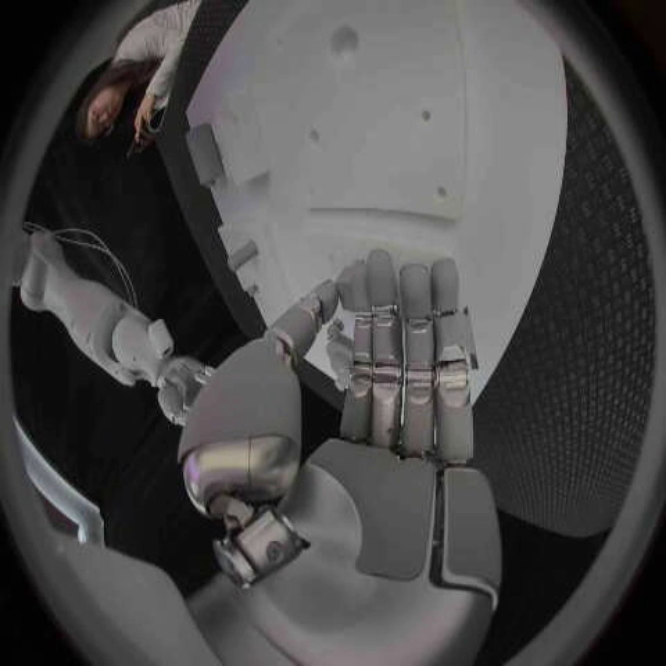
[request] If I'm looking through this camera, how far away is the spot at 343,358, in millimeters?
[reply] 215 mm or so.
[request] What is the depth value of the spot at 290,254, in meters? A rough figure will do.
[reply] Approximately 0.19 m.
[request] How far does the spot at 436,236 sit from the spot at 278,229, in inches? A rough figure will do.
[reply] I get 6 in.
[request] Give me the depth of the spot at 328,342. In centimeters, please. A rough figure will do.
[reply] The depth is 25 cm.
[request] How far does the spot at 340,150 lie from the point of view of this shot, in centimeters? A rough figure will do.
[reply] That's 9 cm.
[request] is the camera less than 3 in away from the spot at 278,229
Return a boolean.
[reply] false
